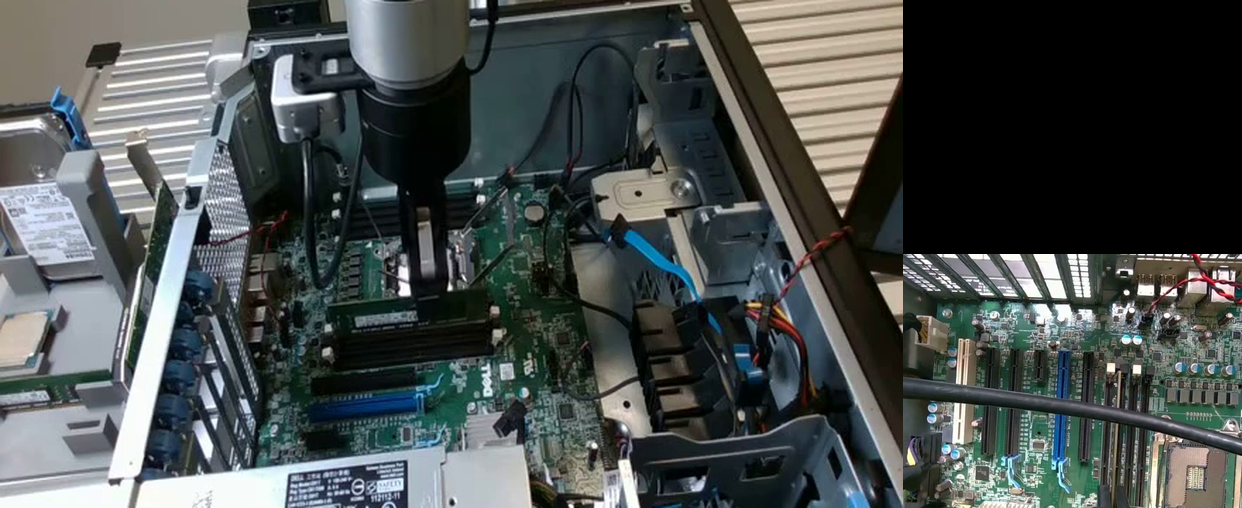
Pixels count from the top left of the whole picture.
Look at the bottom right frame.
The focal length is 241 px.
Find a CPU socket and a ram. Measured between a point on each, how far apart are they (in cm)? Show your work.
CPU socket: at (1195, 476), depth: about 20.2 cm
Ram: at (1113, 436), depth: about 20.3 cm
Offset across the image: about 7.8 cm
Depth offset = 20.3 - 20.2 = 0.1 cm
Total distance = sqrt(offset across the image^2 + depth offset^2) = sqrt(7.8^2 + 0.1^2) = 7.8 cm
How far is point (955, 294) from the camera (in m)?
0.200
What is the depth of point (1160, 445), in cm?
20.3
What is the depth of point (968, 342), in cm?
19.2
